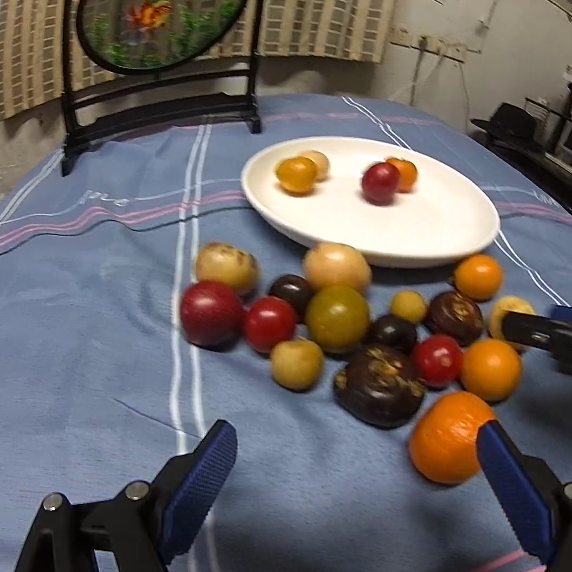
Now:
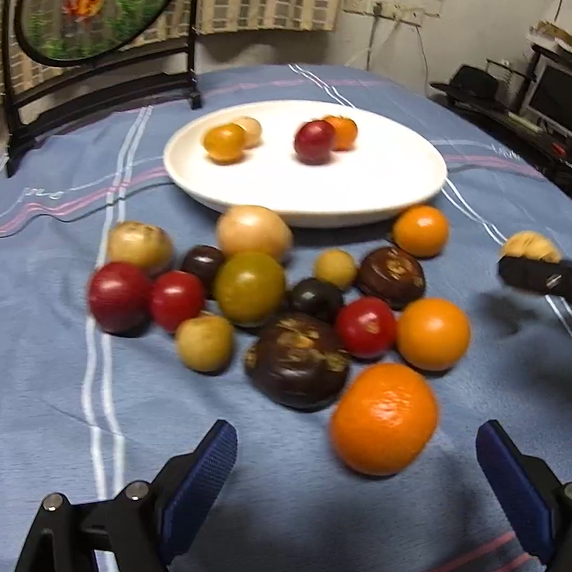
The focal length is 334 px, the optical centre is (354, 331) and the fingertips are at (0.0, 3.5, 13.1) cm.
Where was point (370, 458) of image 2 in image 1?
[444, 469]
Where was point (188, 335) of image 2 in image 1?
[285, 356]
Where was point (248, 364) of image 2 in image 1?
[339, 385]
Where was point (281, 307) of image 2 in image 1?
[366, 338]
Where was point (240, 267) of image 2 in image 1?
[333, 300]
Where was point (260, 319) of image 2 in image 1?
[345, 347]
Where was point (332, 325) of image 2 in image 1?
[409, 356]
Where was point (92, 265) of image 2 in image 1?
[172, 278]
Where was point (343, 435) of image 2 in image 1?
[422, 448]
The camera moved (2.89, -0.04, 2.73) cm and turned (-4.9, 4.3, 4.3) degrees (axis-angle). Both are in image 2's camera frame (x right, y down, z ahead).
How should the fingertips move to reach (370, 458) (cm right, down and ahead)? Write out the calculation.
Match in image 1: (444, 469)
Lens distortion: too large to triangulate
Depth by eye: about 11.6 cm
Right of the camera: about 0.6 cm
Down from the camera: about 4.7 cm
Offset = (right, down, depth) - fingertips = (0.6, 4.7, 11.6) - (0.0, 3.5, 13.1) = (0.6, 1.2, -1.5) cm
Would the fingertips close on that exact spot? yes
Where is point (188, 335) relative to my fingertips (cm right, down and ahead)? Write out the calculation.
Match in image 1: (285, 356)
Lens distortion: too large to triangulate
Depth by eye: about 14.1 cm
Right of the camera: about -7.7 cm
Down from the camera: about 0.2 cm
Offset = (right, down, depth) - fingertips = (-7.7, 0.2, 14.1) - (0.0, 3.5, 13.1) = (-7.7, -3.3, 1.0) cm
Would the fingertips close on that exact spot? no
